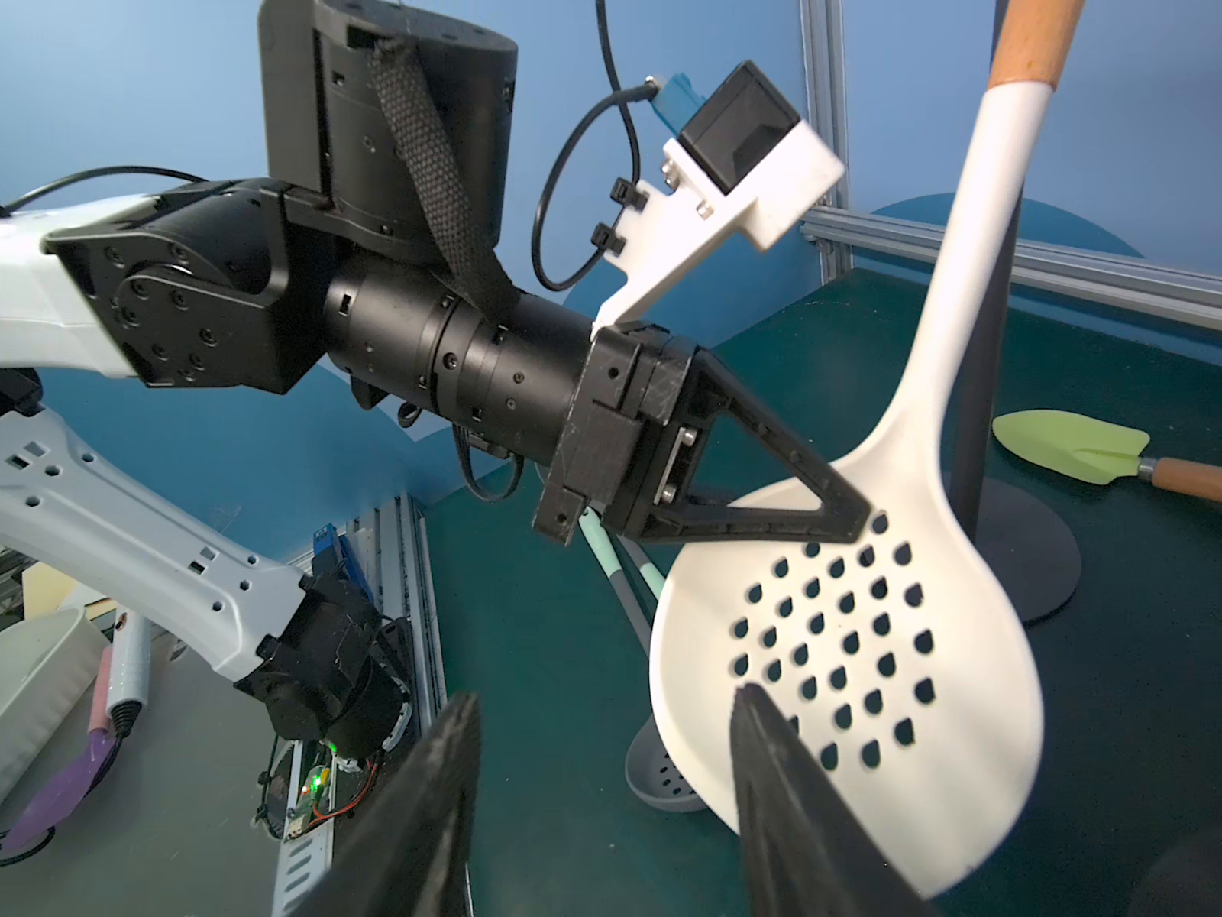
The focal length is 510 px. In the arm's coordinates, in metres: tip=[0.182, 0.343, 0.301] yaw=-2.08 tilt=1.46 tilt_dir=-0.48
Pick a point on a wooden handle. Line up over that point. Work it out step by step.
Wooden handle: pixel (1039, 30)
Where the gripper would land: below the picture
Offset right in the picture ≈ 0.149 m
Offset up in the picture ≈ 0.131 m
Picture right, in the arm's axes = (cos(yaw), sin(yaw)) = (cos(-2.08), sin(-2.08)) = (-0.487, -0.873)
Picture up, in the arm's axes = (-sin(yaw), cos(yaw)) = (0.873, -0.487)
Move = offset right × picture right + offset up × picture up = 0.149 × (-0.487, -0.873) + 0.131 × (0.873, -0.487) = (0.042, -0.194) m
Target = tip + move = (0.182, 0.343) + (0.042, -0.194) = (0.224, 0.149) m
Length of the move = √(0.042² + (-0.194)²) = 0.198 m
Lined up already (within 0.02 m)? 0.198 ≥ 0.02, so no
